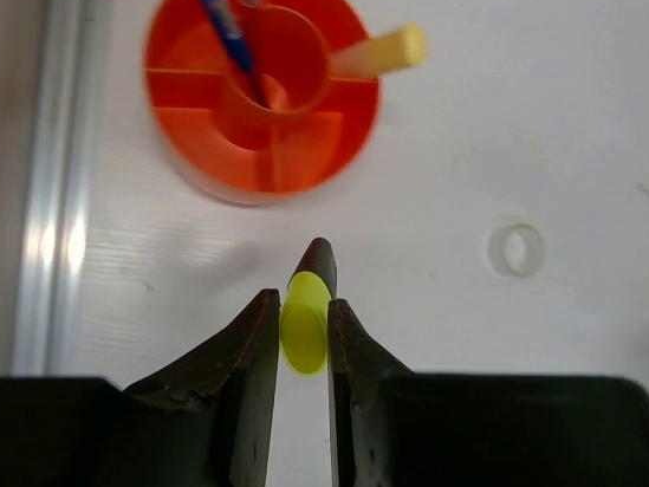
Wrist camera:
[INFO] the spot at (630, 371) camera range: 49 centimetres
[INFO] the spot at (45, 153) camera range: 35 centimetres
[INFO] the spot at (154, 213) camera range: 35 centimetres
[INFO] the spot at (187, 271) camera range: 36 centimetres
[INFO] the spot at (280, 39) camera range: 28 centimetres
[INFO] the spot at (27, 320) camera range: 33 centimetres
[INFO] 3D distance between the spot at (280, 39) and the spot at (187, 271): 18 centimetres
